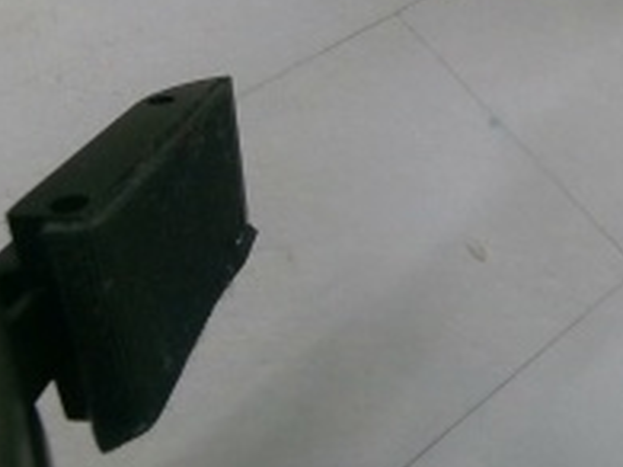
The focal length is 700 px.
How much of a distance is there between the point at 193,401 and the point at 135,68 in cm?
8.3

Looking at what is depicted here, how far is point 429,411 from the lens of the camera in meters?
0.138

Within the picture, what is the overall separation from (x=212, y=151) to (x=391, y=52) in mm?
94

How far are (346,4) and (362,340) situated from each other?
0.302 feet

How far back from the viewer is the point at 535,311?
14.5 cm

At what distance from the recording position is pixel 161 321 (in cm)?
8.7

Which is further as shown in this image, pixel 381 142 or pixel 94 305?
pixel 381 142

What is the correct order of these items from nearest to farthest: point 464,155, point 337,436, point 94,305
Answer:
point 94,305 → point 337,436 → point 464,155

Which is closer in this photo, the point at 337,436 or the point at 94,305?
the point at 94,305

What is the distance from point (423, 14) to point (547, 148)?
51 mm

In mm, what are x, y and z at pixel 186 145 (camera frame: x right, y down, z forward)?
(-15, -11, 90)

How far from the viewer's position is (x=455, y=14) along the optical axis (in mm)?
181

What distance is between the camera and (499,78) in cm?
17.2

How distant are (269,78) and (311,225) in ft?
0.138

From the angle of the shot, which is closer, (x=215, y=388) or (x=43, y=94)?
(x=215, y=388)

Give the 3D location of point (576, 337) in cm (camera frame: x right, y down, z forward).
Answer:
(5.6, 2.2, 14.2)

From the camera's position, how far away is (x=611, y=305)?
14.4cm

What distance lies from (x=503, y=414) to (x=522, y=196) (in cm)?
5.0

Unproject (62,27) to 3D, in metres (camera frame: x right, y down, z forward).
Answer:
(-0.061, -0.052, 0.186)

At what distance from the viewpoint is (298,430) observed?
0.457 ft

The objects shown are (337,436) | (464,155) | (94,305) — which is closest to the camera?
(94,305)

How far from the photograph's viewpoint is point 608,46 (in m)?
0.174

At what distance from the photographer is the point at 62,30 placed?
0.186 metres
